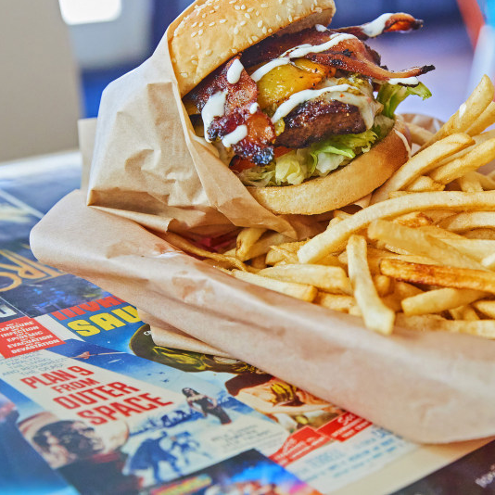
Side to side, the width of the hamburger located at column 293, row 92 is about 10.7 centimetres.
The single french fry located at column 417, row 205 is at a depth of 51.8 centimetres.
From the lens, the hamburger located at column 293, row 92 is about 56.1 centimetres away.
